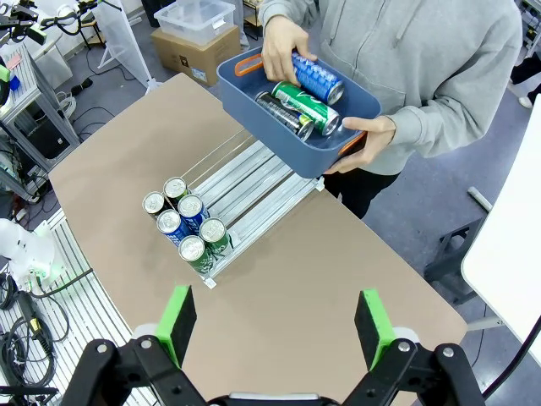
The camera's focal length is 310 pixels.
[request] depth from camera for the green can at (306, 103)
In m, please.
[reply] 0.534 meters
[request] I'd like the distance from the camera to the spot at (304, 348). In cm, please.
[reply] 61.7 centimeters
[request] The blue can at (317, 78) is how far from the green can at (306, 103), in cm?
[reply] 5.5 centimeters
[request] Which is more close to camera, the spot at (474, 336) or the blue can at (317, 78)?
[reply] the blue can at (317, 78)
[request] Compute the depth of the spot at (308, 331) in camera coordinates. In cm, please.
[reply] 63.1 centimeters
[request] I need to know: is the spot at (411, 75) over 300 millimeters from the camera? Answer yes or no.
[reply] yes
